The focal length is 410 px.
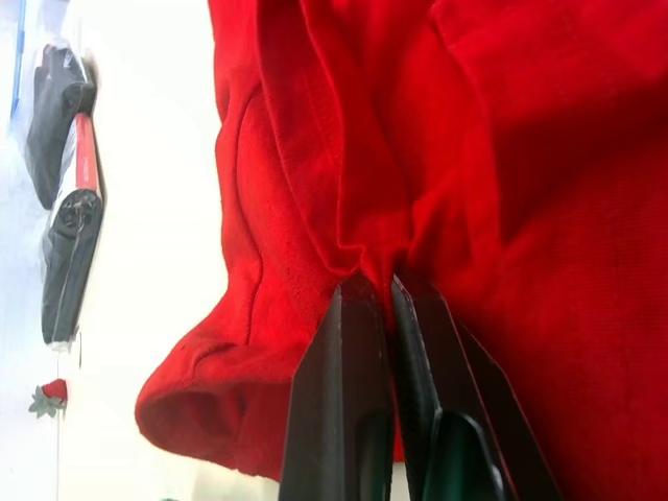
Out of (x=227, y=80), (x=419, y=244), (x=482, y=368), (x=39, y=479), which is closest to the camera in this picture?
(x=482, y=368)

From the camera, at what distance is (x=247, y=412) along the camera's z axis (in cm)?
12.1

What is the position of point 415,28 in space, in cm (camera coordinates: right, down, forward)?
(2.0, -5.5, 10.1)

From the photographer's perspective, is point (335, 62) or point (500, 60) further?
point (335, 62)

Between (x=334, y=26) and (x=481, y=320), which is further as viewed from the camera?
(x=334, y=26)

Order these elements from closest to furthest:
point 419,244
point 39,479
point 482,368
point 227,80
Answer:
point 482,368 < point 419,244 < point 227,80 < point 39,479

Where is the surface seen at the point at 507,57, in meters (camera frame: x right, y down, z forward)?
(0.033, -0.036, 0.076)

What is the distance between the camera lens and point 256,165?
12.8 centimetres

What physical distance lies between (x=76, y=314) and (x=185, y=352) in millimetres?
384

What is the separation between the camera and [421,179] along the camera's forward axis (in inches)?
3.96

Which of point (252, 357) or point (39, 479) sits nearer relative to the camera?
point (252, 357)

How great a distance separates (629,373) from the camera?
0.07 meters

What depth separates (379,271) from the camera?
0.09 meters

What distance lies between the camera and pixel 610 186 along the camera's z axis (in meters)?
0.07

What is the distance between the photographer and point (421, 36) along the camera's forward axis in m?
0.10

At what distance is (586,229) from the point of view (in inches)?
2.91

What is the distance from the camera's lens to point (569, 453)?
7.1cm

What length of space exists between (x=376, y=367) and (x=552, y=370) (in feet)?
0.12

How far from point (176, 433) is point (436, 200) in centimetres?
11.0

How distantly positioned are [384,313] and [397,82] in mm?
61

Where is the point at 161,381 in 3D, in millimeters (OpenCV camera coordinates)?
(-54, 41, 128)

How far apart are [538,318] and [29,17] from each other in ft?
3.21
